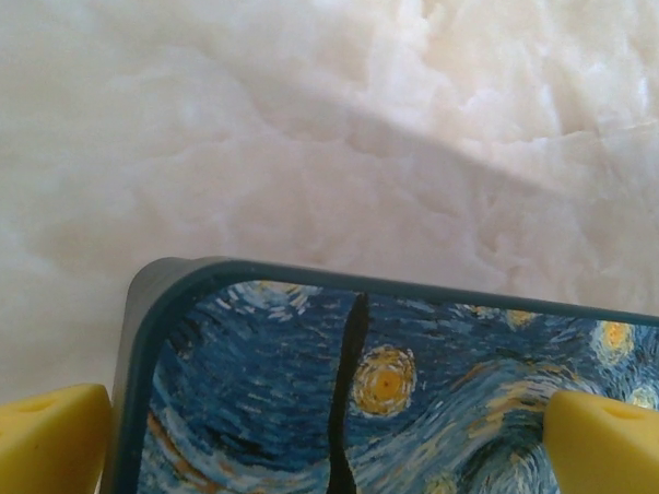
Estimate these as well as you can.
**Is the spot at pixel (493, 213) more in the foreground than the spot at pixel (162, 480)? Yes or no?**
No

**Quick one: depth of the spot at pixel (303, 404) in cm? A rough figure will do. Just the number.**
7

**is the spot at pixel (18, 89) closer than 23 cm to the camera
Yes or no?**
Yes

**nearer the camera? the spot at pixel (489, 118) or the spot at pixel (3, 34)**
spot at pixel (3, 34)

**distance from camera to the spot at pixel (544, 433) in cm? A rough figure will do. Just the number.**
10

